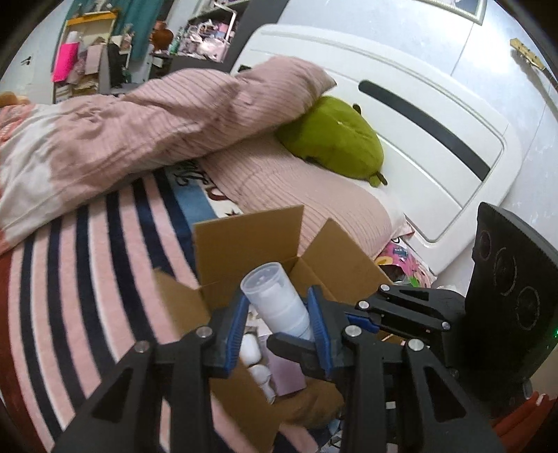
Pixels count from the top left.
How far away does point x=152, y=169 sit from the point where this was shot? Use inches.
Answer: 18.4 in
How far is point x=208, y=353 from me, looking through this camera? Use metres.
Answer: 0.068 m
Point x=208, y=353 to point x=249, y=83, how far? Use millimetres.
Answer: 546 mm
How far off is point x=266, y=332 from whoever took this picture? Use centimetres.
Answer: 26.2 cm
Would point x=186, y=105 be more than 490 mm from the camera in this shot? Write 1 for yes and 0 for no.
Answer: 0
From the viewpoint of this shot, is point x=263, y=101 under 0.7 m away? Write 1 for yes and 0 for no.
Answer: 1
